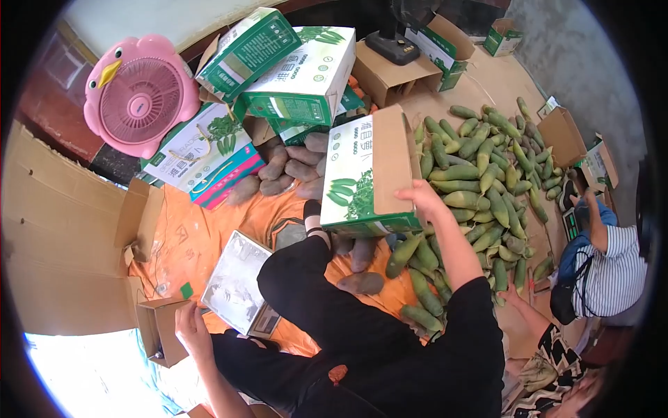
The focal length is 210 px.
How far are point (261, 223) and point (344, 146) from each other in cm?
45.4

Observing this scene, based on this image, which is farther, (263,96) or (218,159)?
(218,159)

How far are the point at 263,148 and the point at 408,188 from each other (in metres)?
0.66

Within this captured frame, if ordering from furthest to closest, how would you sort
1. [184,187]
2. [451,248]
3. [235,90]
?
[184,187], [235,90], [451,248]

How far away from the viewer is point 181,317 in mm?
296

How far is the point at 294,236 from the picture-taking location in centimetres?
83.0

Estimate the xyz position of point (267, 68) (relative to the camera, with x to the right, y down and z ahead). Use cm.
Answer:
(-16.1, -36.8, 46.2)

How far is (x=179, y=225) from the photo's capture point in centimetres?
87.1

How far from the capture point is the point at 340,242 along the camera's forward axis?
2.375ft

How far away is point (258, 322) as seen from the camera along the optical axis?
2.226 ft

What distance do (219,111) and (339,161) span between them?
16.31 inches

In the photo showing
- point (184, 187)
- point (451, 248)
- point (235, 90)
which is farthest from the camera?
point (184, 187)

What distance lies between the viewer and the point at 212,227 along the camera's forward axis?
84.2 cm

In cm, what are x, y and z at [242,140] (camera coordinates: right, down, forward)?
(-32.4, -25.5, 73.7)

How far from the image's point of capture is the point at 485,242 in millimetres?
632

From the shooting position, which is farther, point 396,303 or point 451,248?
point 396,303

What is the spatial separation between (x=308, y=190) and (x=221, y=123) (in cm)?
40.6

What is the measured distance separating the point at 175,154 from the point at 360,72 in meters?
0.88

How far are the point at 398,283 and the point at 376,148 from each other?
507mm

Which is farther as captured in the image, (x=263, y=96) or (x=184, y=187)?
(x=184, y=187)

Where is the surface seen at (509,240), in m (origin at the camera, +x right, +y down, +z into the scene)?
(0.690, 0.125, 0.585)

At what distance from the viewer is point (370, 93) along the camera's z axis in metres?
0.90

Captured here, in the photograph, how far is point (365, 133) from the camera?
602mm
